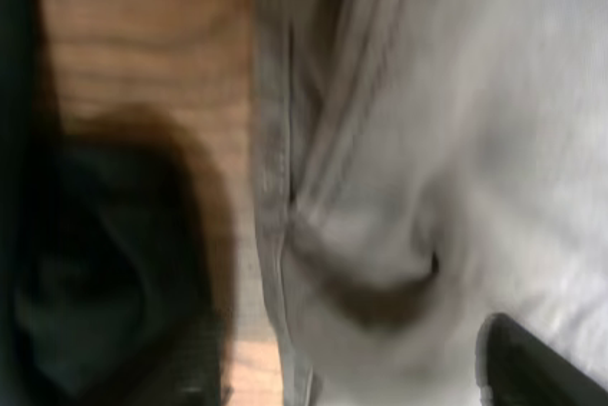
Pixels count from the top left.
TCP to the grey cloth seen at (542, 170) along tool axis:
4.7 centimeters
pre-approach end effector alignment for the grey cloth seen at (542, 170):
right by 5.4 centimeters, up by 1.3 centimeters
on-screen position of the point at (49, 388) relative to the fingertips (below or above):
below
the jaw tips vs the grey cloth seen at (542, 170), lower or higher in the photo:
lower
